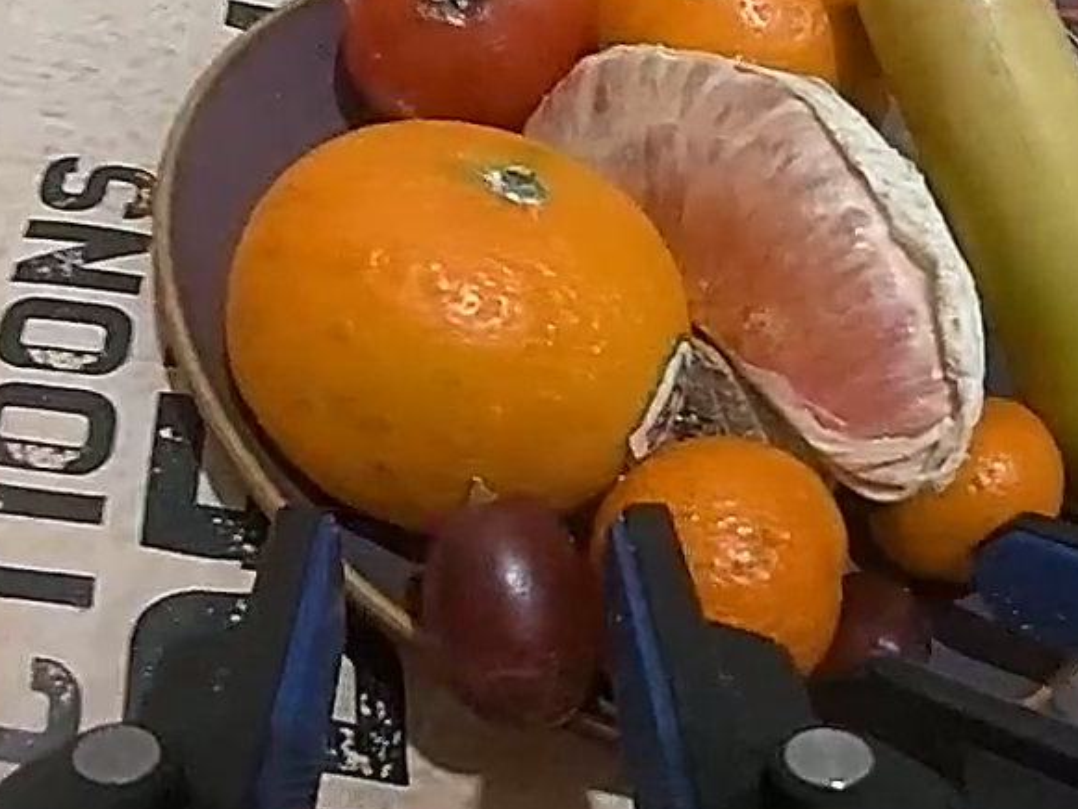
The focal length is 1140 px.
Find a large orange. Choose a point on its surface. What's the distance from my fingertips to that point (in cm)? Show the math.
Where the fingertips would meet: pixel (478, 548), depth ~ 13.1 cm
Large orange: pixel (453, 307), depth ~ 13.6 cm
Ahead = object depth - fingertip depth = 13.6 - 13.1 = 0.5 cm
Right of the fingertips ~ -0.3 cm
Down from the fingertips ~ -2.8 cm
Distance = sqrt(ahead**2 + right**2 + down**2) = sqrt(0.5**2 + (-0.3)**2 + (-2.8)**2) = 2.9 cm
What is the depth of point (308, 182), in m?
0.14
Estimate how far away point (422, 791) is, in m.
0.15
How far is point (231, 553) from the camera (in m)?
0.16
